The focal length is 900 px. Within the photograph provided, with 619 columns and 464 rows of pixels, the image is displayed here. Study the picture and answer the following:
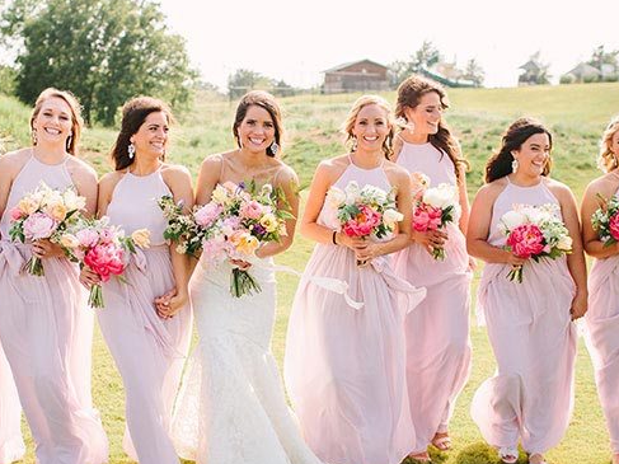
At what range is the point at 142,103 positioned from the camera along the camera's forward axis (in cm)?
681

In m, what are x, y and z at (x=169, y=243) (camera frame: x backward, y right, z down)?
(-6.81, -1.07, 0.09)

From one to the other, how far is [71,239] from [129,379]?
1.15m

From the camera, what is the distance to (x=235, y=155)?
23.4 feet

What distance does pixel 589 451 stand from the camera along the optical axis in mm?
8111

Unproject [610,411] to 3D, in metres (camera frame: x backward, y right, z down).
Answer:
(-7.63, 2.48, 1.48)

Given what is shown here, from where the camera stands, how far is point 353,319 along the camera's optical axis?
289 inches

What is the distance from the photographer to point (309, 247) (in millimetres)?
19731

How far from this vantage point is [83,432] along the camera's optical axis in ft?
22.4

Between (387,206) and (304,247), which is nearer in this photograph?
(387,206)

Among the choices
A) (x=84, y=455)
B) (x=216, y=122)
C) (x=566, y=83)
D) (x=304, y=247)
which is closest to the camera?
(x=84, y=455)

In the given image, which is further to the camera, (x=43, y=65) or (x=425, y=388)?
(x=43, y=65)

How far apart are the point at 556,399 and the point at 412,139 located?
2666mm

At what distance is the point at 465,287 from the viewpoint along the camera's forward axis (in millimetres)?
8129

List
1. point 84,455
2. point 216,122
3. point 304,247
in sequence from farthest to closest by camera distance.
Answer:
point 216,122 → point 304,247 → point 84,455

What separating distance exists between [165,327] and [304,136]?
2709cm

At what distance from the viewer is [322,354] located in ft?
24.3

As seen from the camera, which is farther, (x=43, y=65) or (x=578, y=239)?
(x=43, y=65)

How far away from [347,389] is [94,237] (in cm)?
243

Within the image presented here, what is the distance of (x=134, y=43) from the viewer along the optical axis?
53302mm

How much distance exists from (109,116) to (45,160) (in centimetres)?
4580

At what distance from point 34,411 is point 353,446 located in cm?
253

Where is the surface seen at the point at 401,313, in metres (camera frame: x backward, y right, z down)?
(-7.53, 0.76, 0.68)
